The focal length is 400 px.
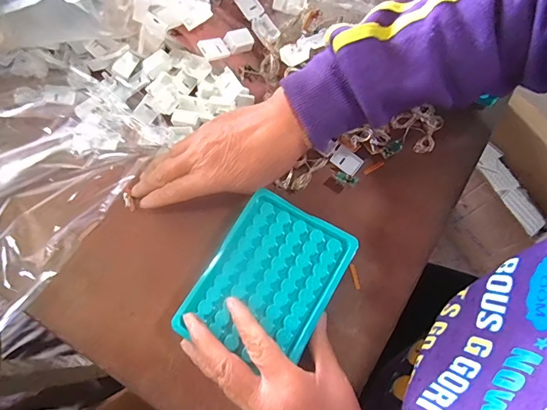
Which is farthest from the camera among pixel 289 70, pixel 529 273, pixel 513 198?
pixel 513 198

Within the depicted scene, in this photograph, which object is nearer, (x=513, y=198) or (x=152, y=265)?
(x=152, y=265)

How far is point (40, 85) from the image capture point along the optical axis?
0.424 m

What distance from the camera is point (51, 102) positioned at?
16.50 inches

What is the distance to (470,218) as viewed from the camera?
92.4cm

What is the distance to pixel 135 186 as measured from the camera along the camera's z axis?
1.255 ft

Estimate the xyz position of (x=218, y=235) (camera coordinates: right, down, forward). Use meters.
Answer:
(-0.051, 0.029, 0.381)

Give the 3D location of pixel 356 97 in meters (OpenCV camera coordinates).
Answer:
(0.060, -0.078, 0.289)

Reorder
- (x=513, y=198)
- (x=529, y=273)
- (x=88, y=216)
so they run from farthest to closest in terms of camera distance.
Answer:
(x=513, y=198), (x=88, y=216), (x=529, y=273)

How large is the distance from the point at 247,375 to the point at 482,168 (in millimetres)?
1067

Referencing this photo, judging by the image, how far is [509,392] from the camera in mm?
231

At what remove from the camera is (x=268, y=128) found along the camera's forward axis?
1.015ft

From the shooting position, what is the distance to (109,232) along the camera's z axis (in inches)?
14.92

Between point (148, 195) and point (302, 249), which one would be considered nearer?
point (302, 249)

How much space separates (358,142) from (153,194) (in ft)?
0.627

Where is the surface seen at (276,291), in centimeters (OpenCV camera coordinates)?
(0.3, 6.8, 31.8)

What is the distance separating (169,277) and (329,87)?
0.215 m

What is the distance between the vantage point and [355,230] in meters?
0.357

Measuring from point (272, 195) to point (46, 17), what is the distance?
0.822 feet

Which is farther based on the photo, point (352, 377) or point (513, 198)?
point (513, 198)

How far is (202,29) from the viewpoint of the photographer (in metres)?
0.393

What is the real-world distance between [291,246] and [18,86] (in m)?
0.327

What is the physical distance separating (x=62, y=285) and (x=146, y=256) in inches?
2.79
